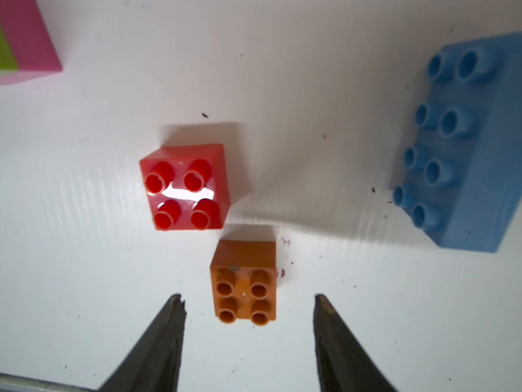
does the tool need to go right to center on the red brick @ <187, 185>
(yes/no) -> No.
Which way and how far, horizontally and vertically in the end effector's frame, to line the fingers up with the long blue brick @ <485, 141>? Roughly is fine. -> It's 7 cm right and 6 cm up in the gripper's frame.
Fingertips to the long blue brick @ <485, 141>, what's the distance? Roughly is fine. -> 10 cm in a straight line.
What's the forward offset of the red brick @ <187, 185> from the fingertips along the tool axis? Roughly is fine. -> I'd say 2 cm.
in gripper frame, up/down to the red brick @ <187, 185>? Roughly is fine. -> Looks like 4 cm up.
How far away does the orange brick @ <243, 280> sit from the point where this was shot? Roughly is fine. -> 11 cm or so.
